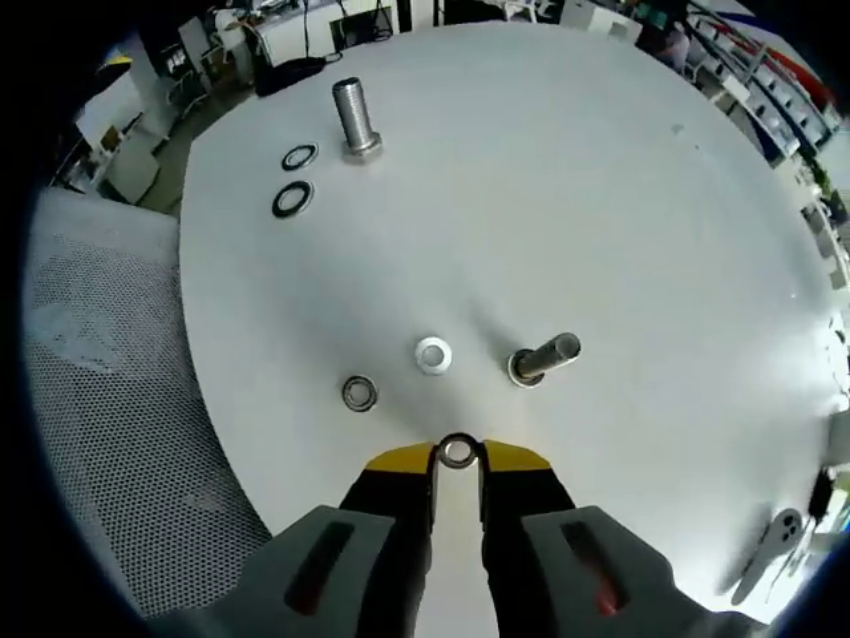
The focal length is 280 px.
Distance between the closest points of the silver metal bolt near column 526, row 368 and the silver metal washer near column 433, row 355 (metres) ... 0.027 m
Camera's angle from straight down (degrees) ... 17°
